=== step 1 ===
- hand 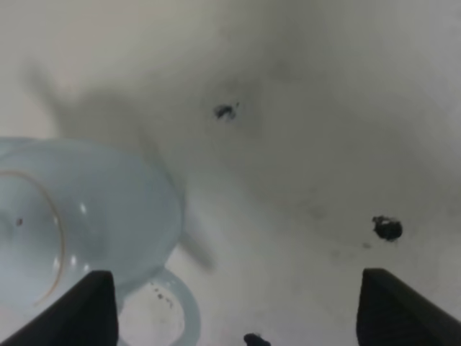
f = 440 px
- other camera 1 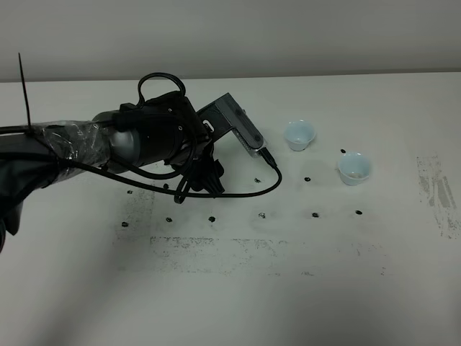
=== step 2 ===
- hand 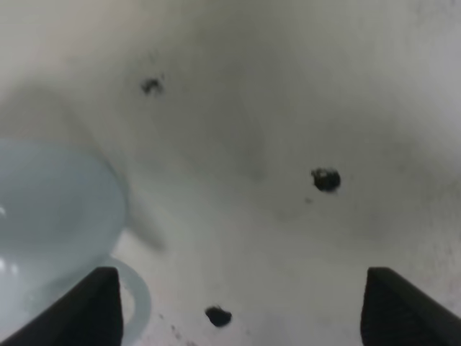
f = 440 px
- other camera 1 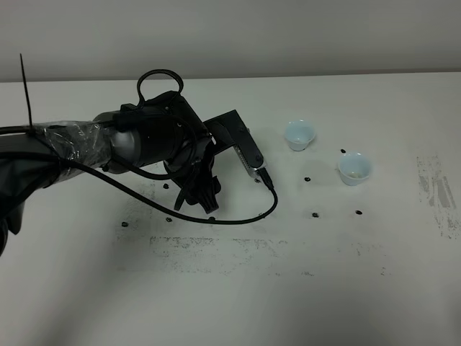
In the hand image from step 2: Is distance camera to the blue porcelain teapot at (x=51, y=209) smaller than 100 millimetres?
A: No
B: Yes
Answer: A
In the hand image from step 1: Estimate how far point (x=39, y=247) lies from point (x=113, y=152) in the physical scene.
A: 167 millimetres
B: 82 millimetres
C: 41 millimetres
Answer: B
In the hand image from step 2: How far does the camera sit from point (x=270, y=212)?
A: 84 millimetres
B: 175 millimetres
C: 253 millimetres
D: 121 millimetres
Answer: B
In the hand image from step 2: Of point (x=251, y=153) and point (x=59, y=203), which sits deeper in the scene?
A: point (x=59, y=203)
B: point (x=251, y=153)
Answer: A
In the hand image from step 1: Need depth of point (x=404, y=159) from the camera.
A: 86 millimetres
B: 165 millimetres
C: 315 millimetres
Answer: B
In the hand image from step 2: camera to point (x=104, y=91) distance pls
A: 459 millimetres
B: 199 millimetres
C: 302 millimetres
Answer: B
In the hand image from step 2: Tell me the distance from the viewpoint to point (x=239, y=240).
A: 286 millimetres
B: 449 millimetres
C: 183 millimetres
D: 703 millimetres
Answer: C
